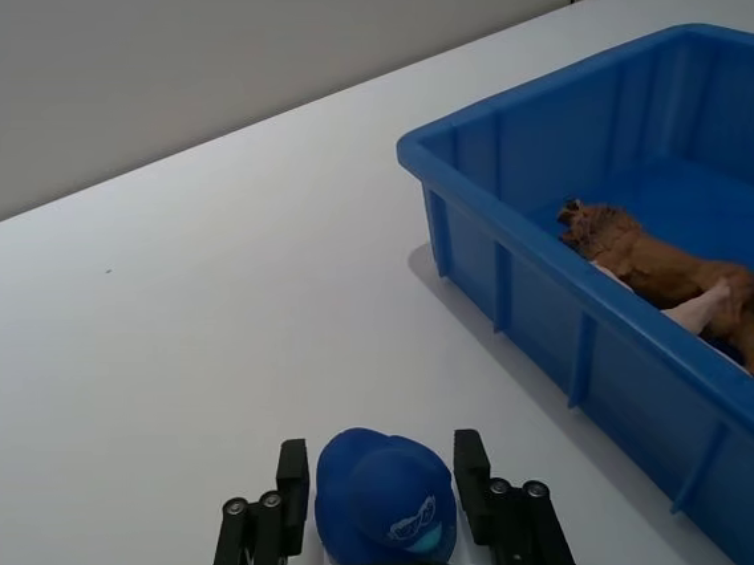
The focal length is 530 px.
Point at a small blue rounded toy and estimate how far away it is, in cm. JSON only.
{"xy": [384, 500], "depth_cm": 14.8}
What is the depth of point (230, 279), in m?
0.286
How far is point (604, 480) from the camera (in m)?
0.173
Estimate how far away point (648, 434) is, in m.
0.160
